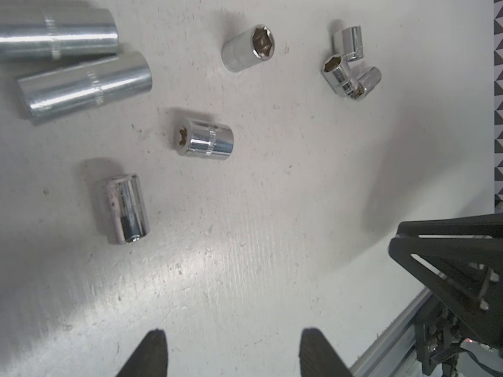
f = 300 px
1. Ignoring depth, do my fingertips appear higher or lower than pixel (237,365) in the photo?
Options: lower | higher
higher
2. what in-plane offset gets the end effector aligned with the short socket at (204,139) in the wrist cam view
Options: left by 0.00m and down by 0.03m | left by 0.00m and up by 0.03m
left by 0.00m and up by 0.03m
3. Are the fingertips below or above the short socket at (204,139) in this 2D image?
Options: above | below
below
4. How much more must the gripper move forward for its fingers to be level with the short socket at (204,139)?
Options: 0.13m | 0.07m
0.07m
